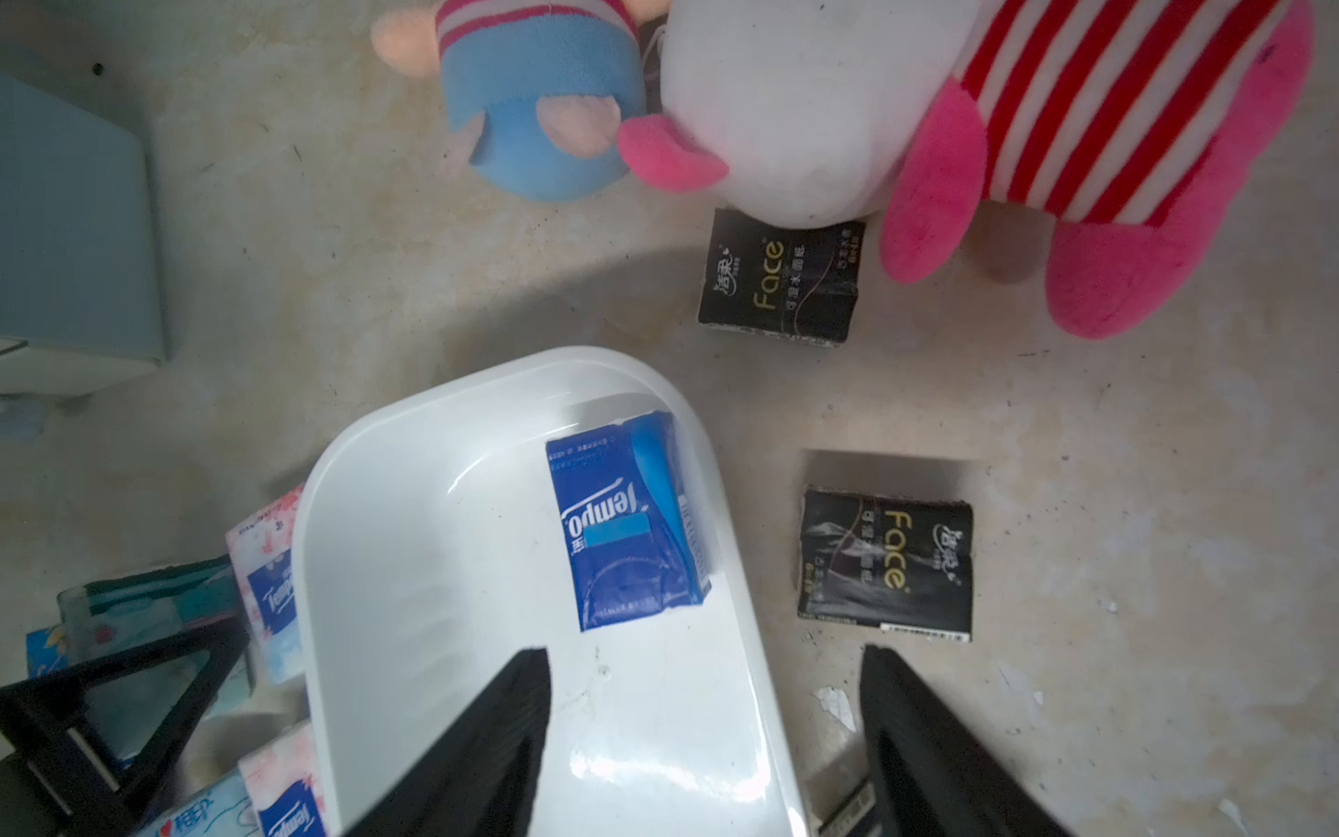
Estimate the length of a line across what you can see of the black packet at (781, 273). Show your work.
Real span ≈ 6.0 cm
Edges: (707, 261), (856, 285)
Span in pixels = √((856 − 707)² + (285 − 261)²) = 151 px
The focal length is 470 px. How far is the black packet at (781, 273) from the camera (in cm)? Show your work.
Distance from the camera = focal length × real span / span in pixels = 470 × 6.0 / 151 = 18.7 cm
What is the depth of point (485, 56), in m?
0.169
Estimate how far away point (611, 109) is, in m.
0.173
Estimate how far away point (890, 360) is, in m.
0.201
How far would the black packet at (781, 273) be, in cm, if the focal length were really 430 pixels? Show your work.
Distance from the camera = focal length × real span / span in pixels = 430 × 6.0 / 151 = 17.1 cm
